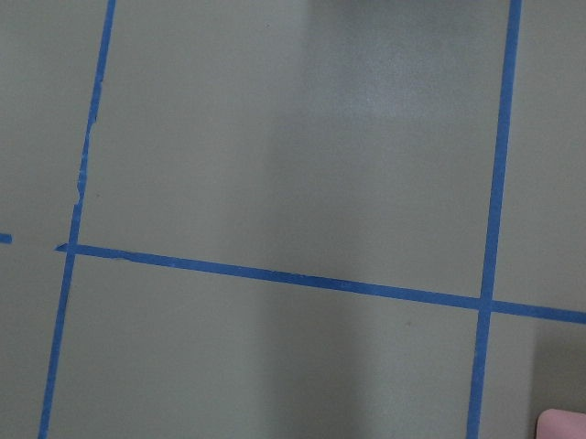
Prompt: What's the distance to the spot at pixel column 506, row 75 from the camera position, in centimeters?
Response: Roughly 37.9 cm

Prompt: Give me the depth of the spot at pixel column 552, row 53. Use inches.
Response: Roughly 14.7 in

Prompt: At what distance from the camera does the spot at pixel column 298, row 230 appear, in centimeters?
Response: Roughly 39.8 cm

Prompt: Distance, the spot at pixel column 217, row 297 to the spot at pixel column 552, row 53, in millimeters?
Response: Roughly 377 mm

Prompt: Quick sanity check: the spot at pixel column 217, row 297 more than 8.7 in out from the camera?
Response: Yes

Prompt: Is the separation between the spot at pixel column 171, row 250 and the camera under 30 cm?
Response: No

